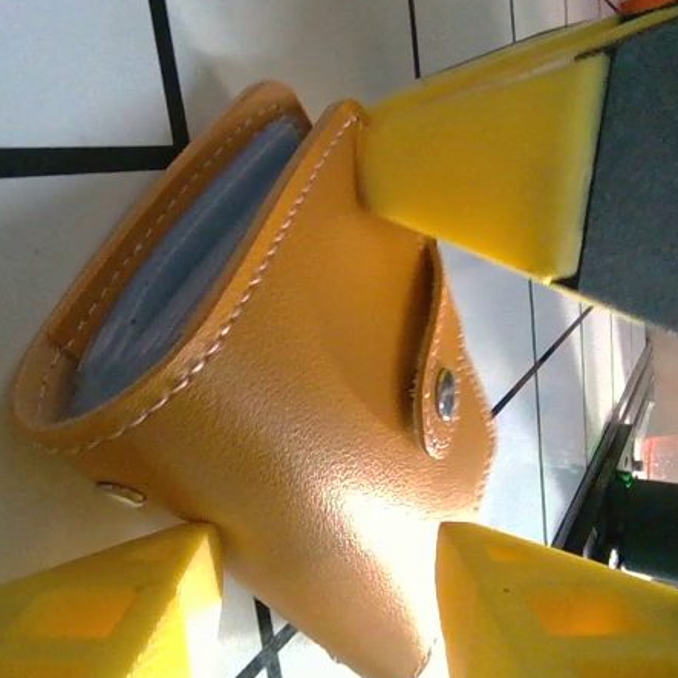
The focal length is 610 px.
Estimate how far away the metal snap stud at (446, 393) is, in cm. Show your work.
Physical size ≈ 1.0 cm
Endpoints: (446, 369), (446, 421)
Apparent size = 421 - 369 = 52 px
Depth = focal length × physical size / apparent size = 610 × 1.0 / 52 = 11.7 cm
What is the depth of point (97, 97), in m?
0.090
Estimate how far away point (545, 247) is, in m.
0.095
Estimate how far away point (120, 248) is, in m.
0.090
